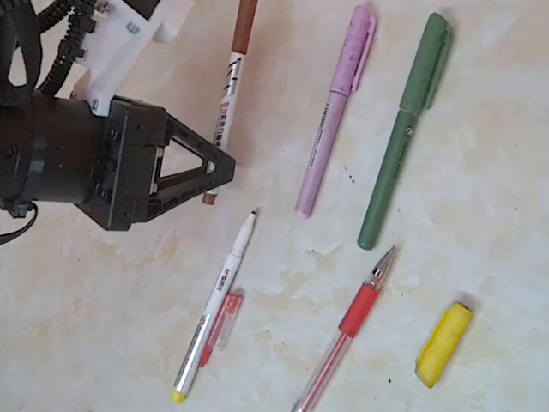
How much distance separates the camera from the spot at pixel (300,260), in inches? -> It's about 14.9 inches away.
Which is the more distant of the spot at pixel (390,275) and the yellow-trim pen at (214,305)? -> I'd go with the yellow-trim pen at (214,305).
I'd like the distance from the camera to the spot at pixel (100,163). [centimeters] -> 31.9 centimeters, roughly.
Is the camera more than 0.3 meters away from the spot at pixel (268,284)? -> Yes
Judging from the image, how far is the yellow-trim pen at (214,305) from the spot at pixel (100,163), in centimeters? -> Around 13.2 centimeters, point to point.
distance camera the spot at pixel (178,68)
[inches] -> Roughly 19.3 inches from the viewpoint.
